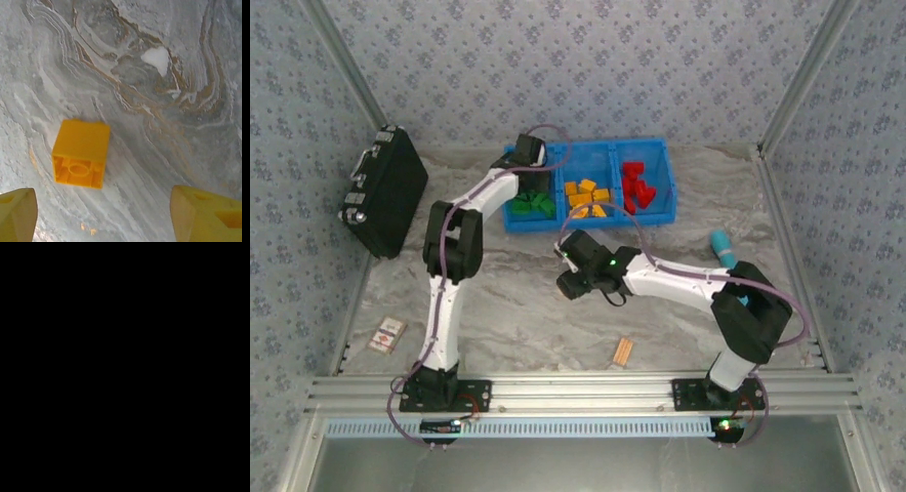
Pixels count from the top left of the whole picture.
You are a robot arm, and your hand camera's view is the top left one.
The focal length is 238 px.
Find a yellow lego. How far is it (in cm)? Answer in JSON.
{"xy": [81, 153], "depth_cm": 13.6}
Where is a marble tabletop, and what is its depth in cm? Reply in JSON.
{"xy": [179, 54], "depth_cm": 17.0}
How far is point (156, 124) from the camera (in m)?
0.165
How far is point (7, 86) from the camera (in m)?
0.171
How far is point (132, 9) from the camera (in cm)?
17.4
